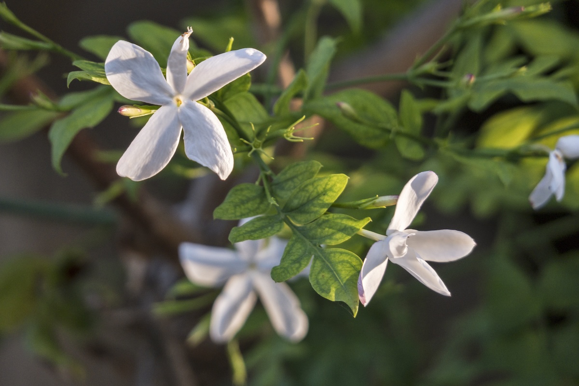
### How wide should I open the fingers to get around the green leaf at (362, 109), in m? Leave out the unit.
0.014

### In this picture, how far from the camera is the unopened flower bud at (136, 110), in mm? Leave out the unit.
155

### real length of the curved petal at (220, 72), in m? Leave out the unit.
0.019

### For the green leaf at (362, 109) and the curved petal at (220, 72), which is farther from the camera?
green leaf

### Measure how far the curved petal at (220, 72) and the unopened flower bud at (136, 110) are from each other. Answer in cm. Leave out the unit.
2.4

